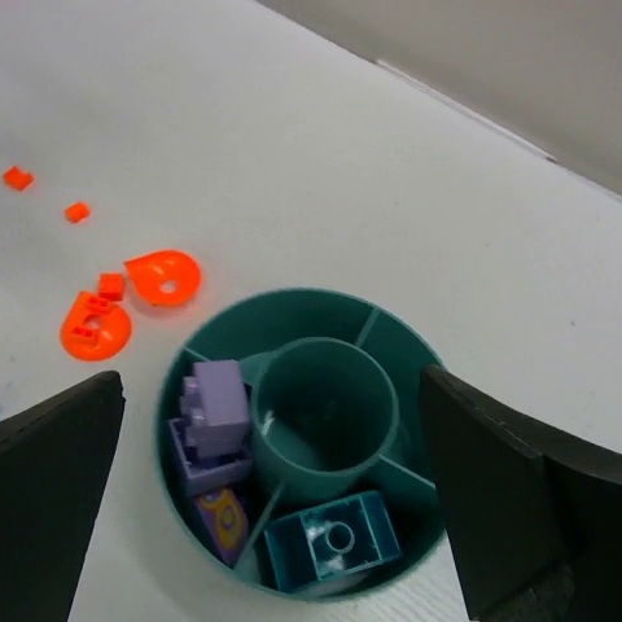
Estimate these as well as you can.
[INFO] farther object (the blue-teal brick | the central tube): the central tube
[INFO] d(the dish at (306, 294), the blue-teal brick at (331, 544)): 128 millimetres
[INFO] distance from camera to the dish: 283 millimetres
